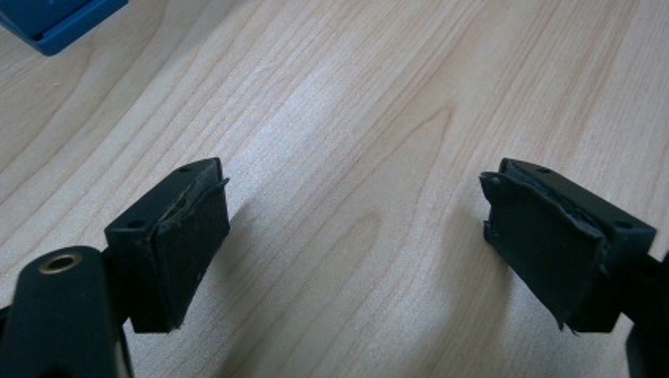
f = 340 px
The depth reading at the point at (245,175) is 10.9 cm.
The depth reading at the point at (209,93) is 12.2 cm.
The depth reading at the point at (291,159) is 11.2 cm.
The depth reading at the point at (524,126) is 11.7 cm.
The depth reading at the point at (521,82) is 12.5 cm.
